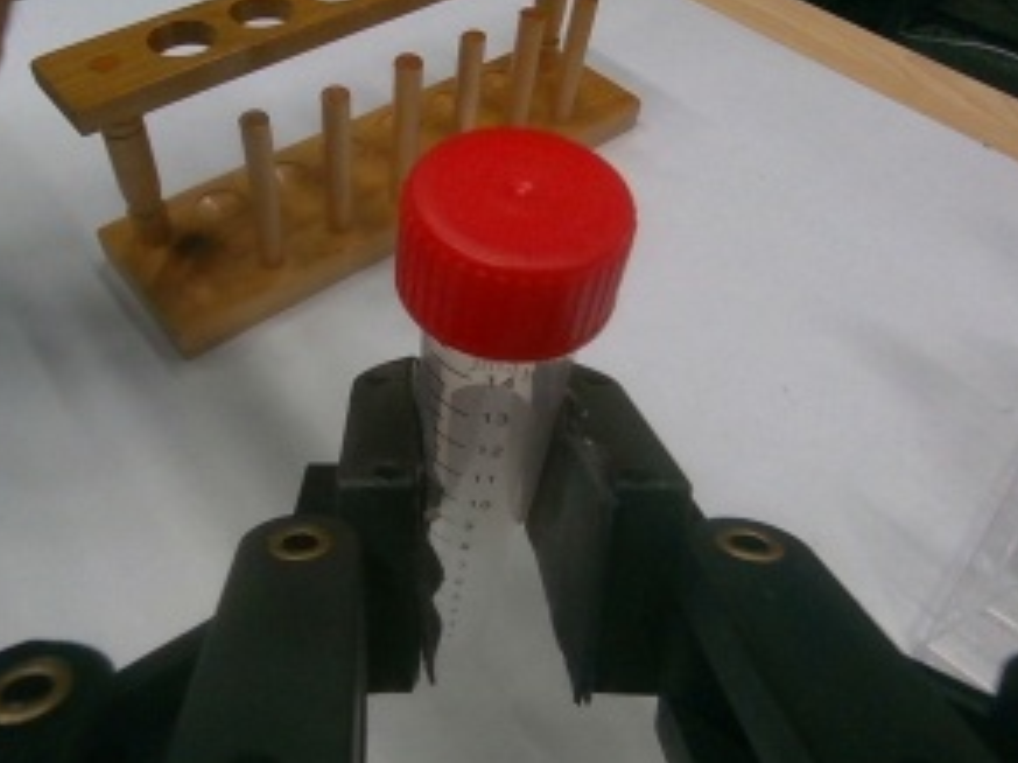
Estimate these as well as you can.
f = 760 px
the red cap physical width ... 1.6 cm
